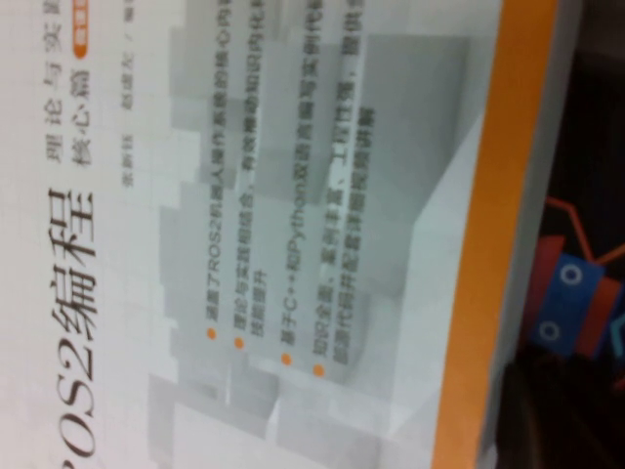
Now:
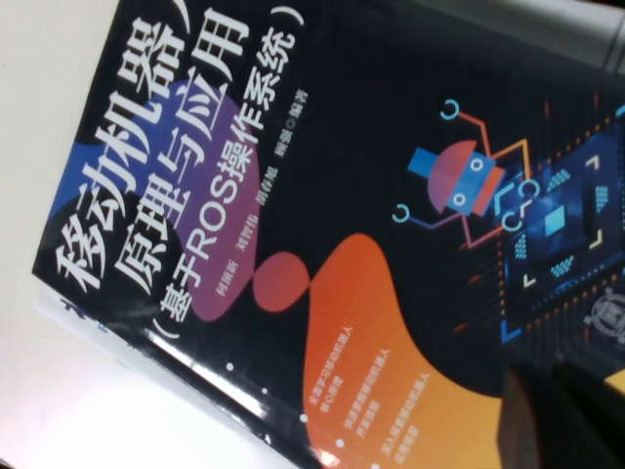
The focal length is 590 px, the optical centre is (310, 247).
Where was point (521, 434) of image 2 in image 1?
on the gripper
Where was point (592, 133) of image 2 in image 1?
out of view
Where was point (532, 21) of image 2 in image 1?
out of view
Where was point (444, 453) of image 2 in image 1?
out of view
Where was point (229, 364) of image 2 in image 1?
out of view
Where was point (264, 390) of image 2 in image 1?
out of view
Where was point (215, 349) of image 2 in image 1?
out of view
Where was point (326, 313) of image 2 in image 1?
out of view
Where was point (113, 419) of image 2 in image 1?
out of view
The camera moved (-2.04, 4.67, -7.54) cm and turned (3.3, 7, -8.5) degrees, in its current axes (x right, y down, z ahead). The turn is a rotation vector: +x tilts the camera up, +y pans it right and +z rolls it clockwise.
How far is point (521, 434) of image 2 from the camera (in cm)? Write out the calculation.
Match in image 1: it moves with the camera, so can't triangulate
Depth by eye: about 10.3 cm
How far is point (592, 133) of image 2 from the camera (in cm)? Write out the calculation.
Match in image 1: out of view, so can't triangulate
Depth by eye: about 18.5 cm
